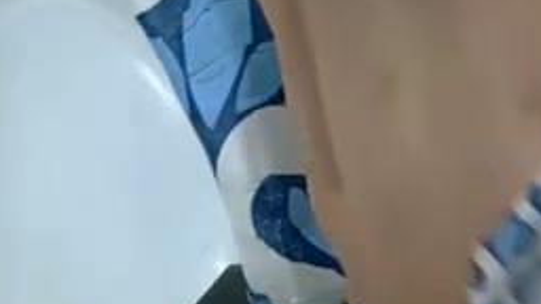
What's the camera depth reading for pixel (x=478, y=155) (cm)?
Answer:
Approximately 34.1 cm
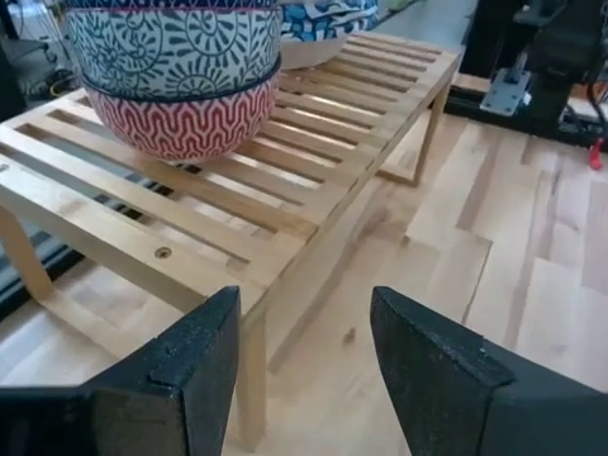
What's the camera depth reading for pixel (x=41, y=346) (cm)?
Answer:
Approximately 34.3 cm
